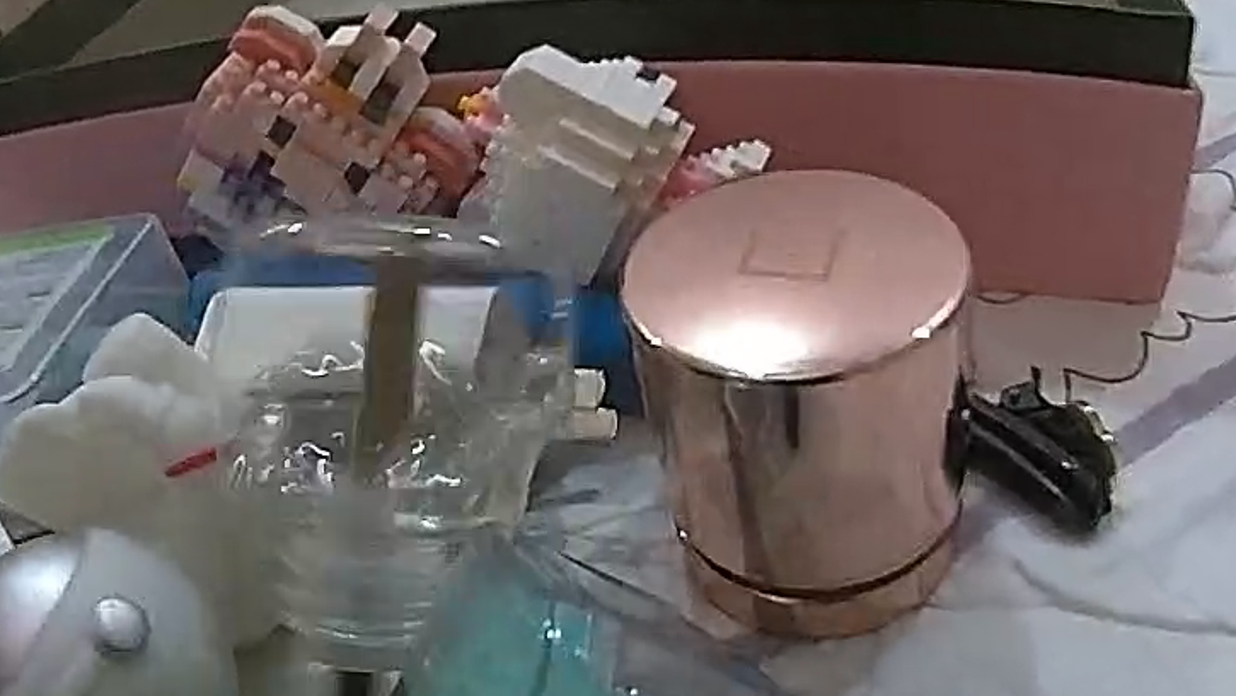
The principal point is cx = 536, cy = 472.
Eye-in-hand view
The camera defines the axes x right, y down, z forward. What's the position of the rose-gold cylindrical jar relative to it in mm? (32, -22, 121)
